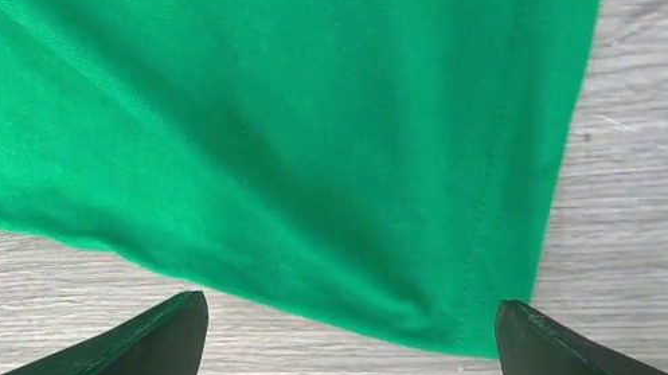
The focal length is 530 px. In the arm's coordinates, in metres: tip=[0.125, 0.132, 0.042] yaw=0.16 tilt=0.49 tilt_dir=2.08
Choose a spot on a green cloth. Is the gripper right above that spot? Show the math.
Green cloth: at (309, 122)
Spot straight below the gripper: (365, 269)
Offset right in the image ≈ -0.019 m
Offset up in the image ≈ 0.048 m
Image right, in the arm's axes = (cos(yaw), sin(yaw)) = (cos(0.16), sin(0.16)) = (0.987, 0.159)
Image up, in the arm's axes = (-sin(yaw), cos(yaw)) = (-0.159, 0.987)
Move = offset right × image right + offset up × image up = -0.019 × (0.987, 0.159) + 0.048 × (-0.159, 0.987) = (-0.026, 0.044) m
New position = tip + move = (0.125, 0.132) + (-0.026, 0.044) = (0.099, 0.176) m
Length of the move = √((-0.026)² + 0.044²) = 0.051 m
Lined up (within 0.02 m)? 0.051 ≥ 0.02, so no
